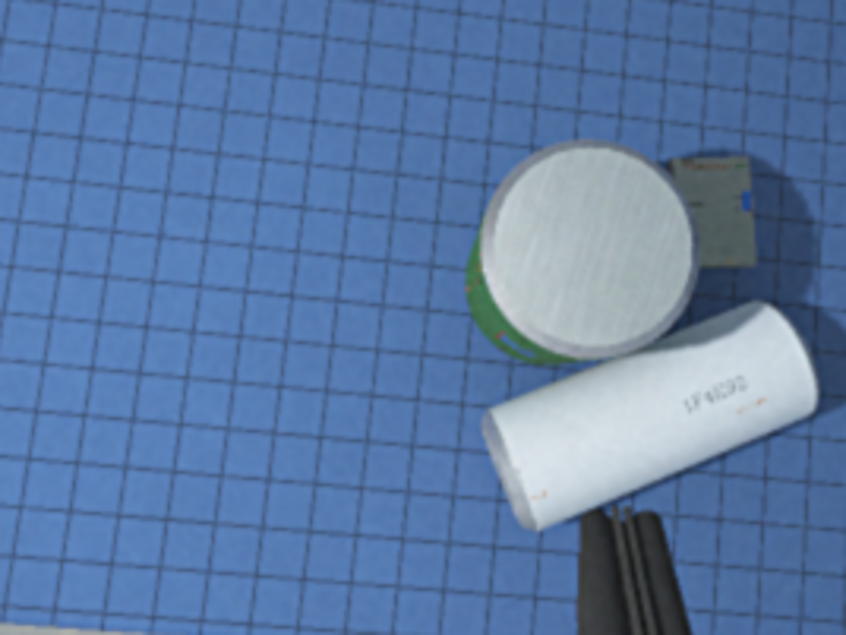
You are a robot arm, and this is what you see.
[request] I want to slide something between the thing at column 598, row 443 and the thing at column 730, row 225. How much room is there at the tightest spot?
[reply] 2.2 cm
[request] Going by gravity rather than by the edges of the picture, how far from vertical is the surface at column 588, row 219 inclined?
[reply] 90°
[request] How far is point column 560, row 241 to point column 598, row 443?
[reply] 9.3 cm
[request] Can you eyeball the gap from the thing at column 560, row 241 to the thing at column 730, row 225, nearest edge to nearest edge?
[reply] 2.3 cm
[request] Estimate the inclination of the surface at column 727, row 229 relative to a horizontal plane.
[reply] 0°
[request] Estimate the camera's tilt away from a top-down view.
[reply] 4°
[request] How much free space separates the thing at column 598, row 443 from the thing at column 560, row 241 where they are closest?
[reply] 0.4 cm
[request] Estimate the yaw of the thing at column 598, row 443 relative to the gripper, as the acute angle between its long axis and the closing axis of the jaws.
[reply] 22°
